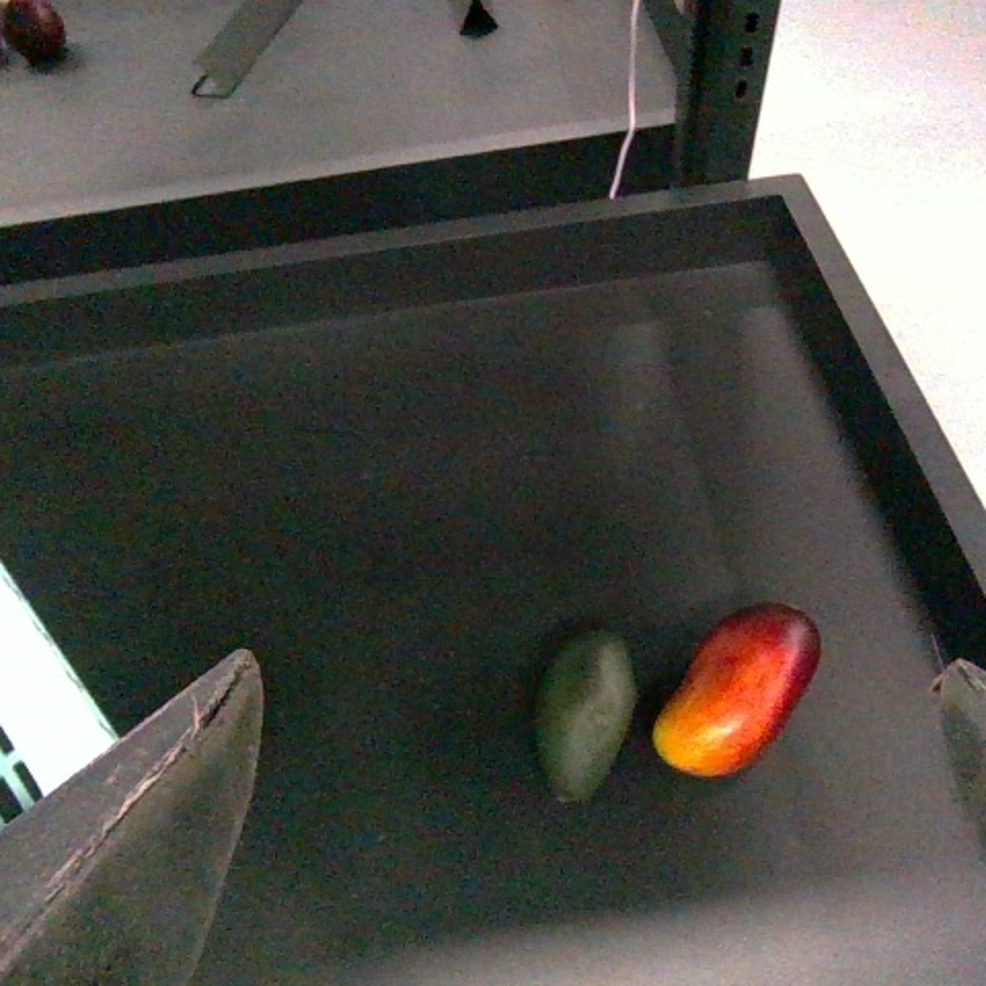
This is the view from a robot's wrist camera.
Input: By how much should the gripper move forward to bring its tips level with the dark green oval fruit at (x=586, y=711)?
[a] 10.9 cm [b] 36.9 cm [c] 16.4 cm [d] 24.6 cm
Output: [d]
